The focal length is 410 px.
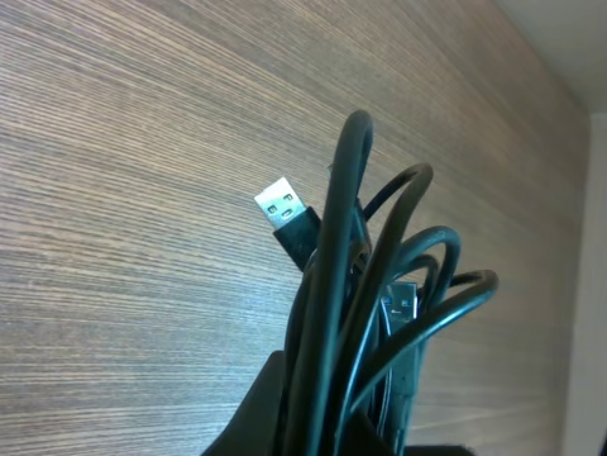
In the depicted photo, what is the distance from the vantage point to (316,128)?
1.074 feet

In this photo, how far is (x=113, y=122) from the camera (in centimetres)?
23.1

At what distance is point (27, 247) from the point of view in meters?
0.206

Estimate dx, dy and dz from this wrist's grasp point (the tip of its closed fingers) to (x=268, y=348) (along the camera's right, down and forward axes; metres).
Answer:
(-0.025, 0.054, 0.203)

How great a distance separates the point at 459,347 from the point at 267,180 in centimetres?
31.5

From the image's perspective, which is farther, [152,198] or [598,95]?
[598,95]

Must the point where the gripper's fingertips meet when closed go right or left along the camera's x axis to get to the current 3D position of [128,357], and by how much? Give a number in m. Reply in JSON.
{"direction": "left", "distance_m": 0.101}

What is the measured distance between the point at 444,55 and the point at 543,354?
1.539 feet

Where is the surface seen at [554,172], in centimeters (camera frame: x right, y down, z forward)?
(39.2, -8.6, 63.5)

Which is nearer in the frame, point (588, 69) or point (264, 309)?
point (264, 309)

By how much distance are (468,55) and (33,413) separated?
1.686ft

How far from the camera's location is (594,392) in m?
0.668

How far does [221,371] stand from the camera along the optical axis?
27.6 cm

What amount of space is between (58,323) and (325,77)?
0.836ft

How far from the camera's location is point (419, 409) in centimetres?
41.8

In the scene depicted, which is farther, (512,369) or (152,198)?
(512,369)

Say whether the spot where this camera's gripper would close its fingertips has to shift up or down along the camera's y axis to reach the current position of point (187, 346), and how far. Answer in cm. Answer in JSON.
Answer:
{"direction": "down", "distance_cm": 4.1}

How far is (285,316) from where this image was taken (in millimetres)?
308

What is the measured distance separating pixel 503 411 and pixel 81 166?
570 mm

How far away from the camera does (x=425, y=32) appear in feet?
1.369

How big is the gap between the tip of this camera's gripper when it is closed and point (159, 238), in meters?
0.179

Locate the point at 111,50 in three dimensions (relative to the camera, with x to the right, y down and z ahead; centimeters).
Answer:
(-10.8, -10.0, 23.1)

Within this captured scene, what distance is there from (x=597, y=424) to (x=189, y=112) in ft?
2.575

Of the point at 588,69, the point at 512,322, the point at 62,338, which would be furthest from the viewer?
the point at 588,69

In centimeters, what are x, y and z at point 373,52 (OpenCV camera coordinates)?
(6.3, -15.8, 36.9)

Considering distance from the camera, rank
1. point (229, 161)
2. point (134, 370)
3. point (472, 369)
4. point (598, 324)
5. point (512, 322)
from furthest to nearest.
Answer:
point (598, 324)
point (512, 322)
point (472, 369)
point (229, 161)
point (134, 370)

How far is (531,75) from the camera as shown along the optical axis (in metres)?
0.580
